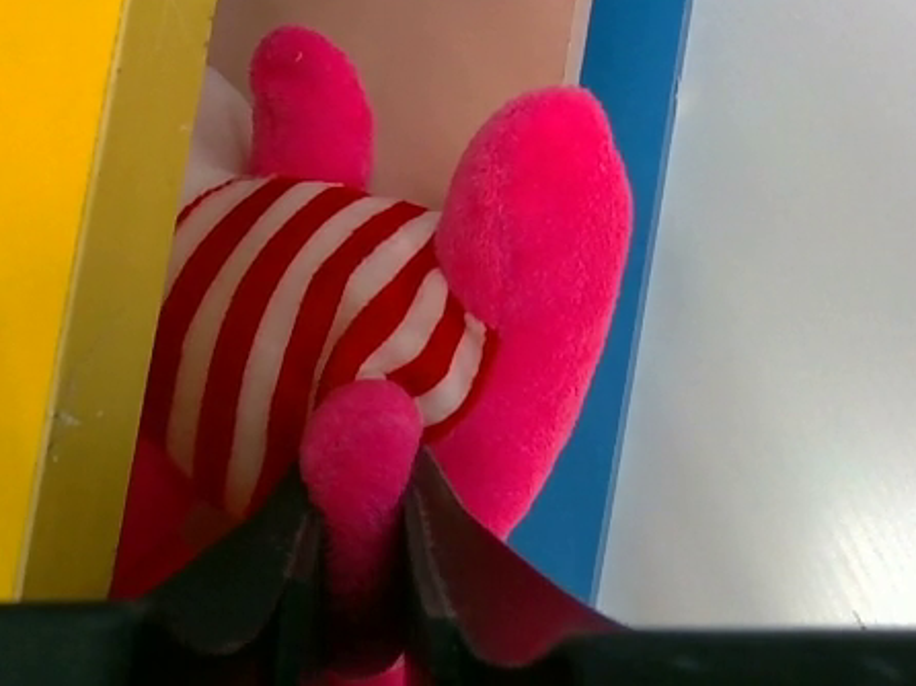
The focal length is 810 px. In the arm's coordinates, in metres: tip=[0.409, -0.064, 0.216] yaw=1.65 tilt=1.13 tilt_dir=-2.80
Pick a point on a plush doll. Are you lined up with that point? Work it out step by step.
Plush doll: pixel (309, 333)
Spot straight below the gripper: (364, 467)
Error right in the picture ≈ -0.003 m
Error up in the picture ≈ 0.023 m
Picture right, in the arm's axes = (cos(yaw), sin(yaw)) = (cos(1.65), sin(1.65)) = (-0.079, 0.997)
Picture up, in the arm's axes = (-sin(yaw), cos(yaw)) = (-0.997, -0.079)
Move = error right × picture right + error up × picture up = -0.003 × (-0.079, 0.997) + 0.023 × (-0.997, -0.079) = (-0.023, -0.005) m
Target = tip + move = (0.409, -0.064) + (-0.023, -0.005) = (0.386, -0.069) m
Length of the move = √((-0.023)² + (-0.005)²) = 0.024 m
Lined up (within 0.02 m)? 0.024 ≥ 0.02, so no
